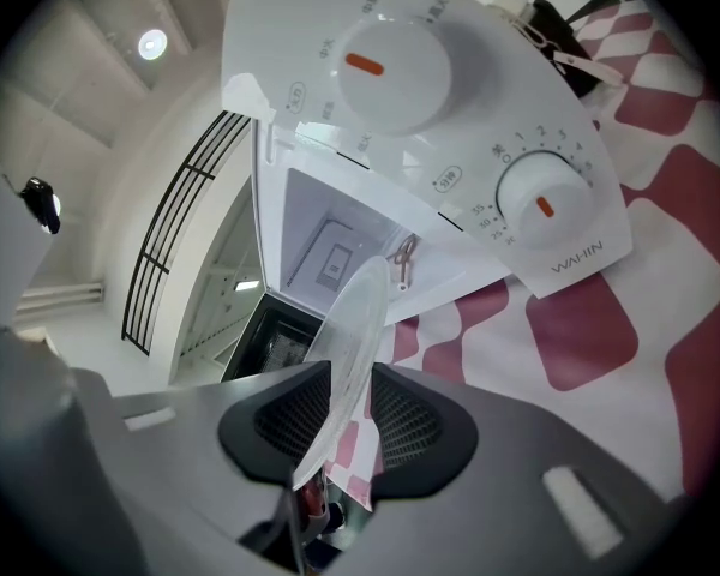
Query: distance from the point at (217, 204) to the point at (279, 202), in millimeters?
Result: Estimated: 2469 mm.
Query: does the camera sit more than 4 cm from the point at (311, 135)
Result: yes
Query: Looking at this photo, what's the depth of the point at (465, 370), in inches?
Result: It's about 6.4 in away.
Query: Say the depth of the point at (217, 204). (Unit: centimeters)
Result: The depth is 171.7 cm.
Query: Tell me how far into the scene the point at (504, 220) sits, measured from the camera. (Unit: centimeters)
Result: 7.0 cm or so.
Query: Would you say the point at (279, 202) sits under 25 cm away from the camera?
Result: yes
